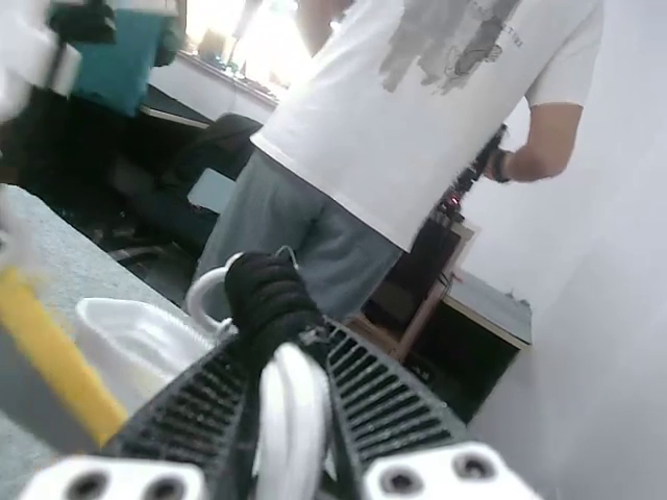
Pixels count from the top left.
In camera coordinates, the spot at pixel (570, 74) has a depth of 761 millimeters.
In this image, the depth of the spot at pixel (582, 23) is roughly 738 millimeters.
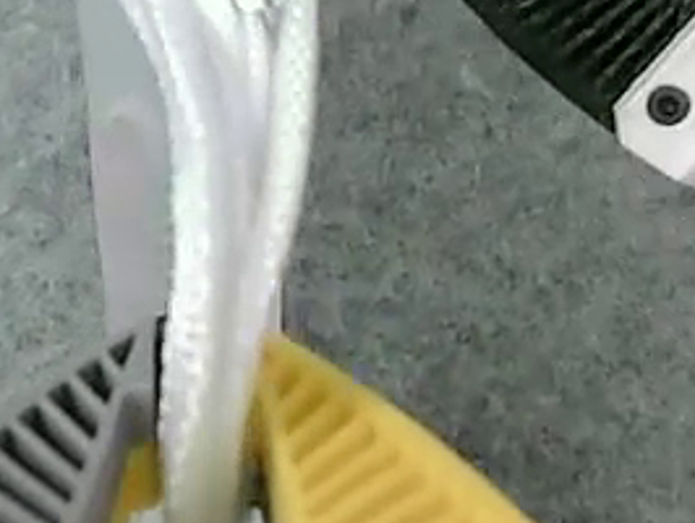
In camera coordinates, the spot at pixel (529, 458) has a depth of 339 millimeters.
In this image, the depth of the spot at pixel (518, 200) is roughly 369 millimeters.
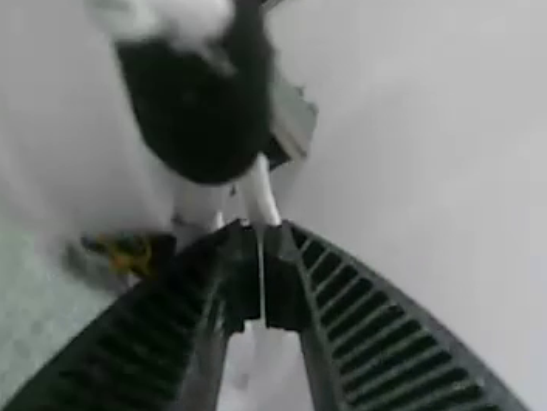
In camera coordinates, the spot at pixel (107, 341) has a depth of 103 millimeters.
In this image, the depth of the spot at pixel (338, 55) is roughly 1724 millimeters.
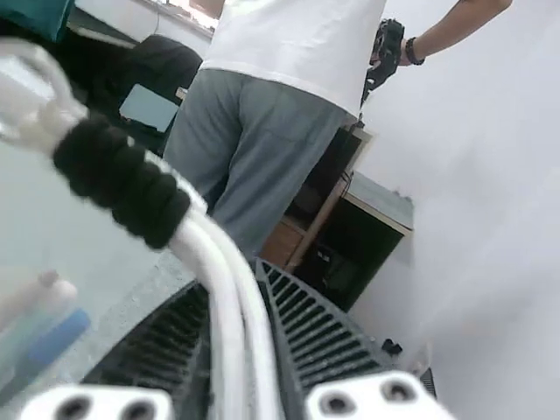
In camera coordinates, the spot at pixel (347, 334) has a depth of 92 millimeters.
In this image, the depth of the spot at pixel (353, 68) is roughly 728 millimeters.
